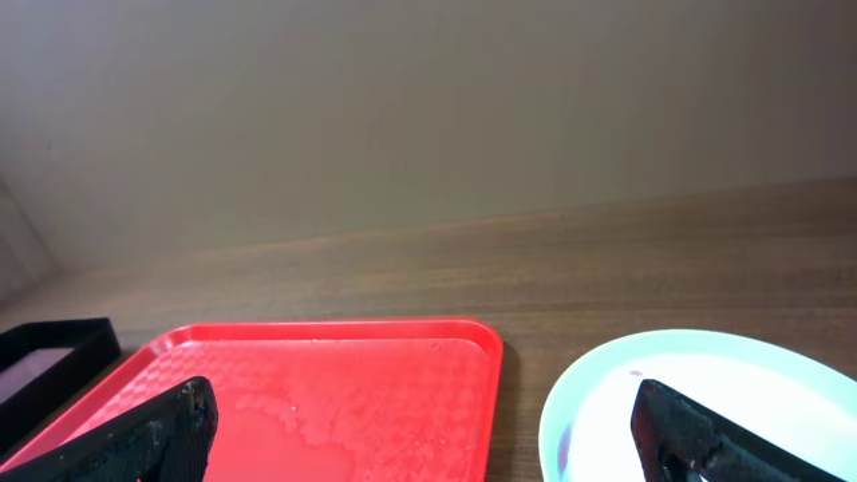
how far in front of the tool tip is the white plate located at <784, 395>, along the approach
5.2 inches.

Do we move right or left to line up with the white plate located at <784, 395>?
Right.

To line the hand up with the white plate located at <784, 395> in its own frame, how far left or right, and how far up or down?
Right 8.7 inches, then down 5.0 inches.

